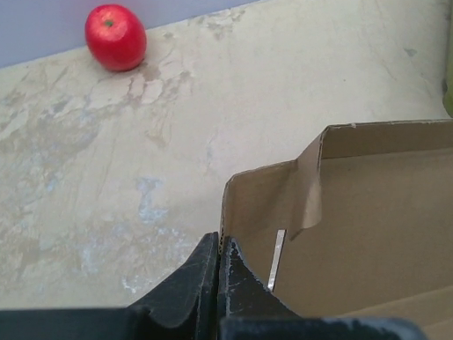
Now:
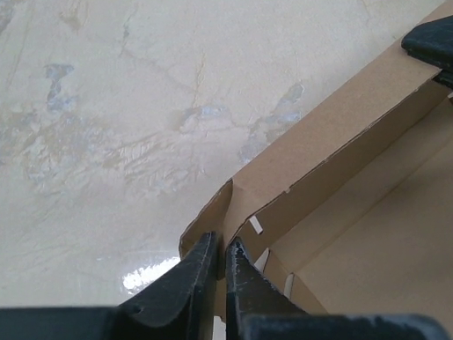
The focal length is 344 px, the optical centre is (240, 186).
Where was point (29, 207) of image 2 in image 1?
hidden
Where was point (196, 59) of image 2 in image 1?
hidden
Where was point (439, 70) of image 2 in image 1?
moved
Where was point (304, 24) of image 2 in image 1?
hidden
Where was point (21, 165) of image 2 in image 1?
[115, 273]
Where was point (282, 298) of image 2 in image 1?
on the gripper
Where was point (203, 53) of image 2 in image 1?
hidden
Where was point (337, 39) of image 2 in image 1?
hidden
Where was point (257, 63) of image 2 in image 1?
hidden
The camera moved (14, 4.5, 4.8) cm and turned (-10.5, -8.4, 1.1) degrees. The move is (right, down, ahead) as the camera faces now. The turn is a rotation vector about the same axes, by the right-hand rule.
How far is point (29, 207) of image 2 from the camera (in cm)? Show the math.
Match in image 1: hidden, so can't triangulate
Estimated depth ≈ 32.1 cm
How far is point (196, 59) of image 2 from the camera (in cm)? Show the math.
Match in image 1: hidden, so can't triangulate
Estimated depth ≈ 33.6 cm
